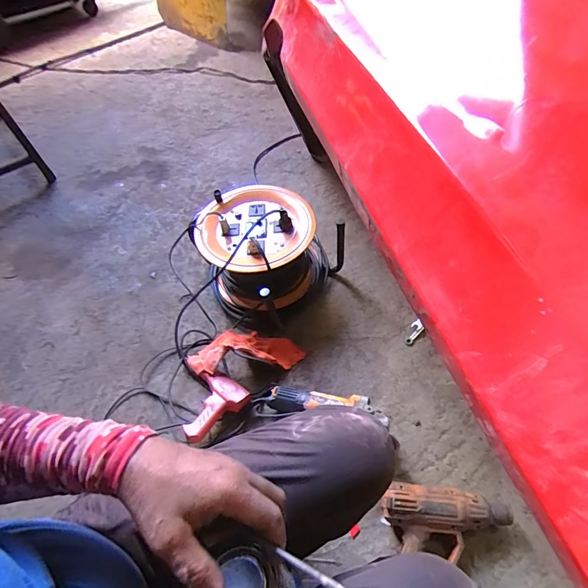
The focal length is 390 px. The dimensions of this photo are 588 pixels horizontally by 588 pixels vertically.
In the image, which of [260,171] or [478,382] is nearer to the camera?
[478,382]

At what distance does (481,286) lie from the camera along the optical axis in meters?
0.339

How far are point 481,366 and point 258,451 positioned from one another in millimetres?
239

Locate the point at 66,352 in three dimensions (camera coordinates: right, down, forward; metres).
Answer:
(-0.583, 0.154, 1.028)

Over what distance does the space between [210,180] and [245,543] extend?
1270 millimetres

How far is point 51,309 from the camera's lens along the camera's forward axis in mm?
1140

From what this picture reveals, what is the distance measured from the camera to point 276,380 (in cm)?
90.7

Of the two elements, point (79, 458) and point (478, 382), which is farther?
point (478, 382)

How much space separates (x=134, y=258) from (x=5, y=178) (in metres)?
0.725

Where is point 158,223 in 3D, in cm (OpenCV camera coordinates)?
(-43.3, -22.1, 130.2)

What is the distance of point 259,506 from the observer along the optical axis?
0.972 ft

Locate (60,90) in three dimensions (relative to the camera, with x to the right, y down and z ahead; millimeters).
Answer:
(-1185, -1030, 2157)

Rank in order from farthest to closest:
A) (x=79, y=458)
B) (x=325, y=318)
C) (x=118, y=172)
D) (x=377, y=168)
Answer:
(x=118, y=172)
(x=325, y=318)
(x=377, y=168)
(x=79, y=458)

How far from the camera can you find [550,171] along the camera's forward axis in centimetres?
32.8

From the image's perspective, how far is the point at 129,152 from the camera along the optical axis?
64.86 inches

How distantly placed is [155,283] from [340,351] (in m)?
0.582

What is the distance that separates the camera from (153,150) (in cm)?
161.3

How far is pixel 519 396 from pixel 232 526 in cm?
27.7

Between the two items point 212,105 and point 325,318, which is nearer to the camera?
point 325,318

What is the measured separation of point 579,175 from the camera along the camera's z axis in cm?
31.2

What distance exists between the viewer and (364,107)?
0.508 metres

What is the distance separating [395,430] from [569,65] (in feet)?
2.218

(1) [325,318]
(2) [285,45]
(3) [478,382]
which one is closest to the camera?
(3) [478,382]
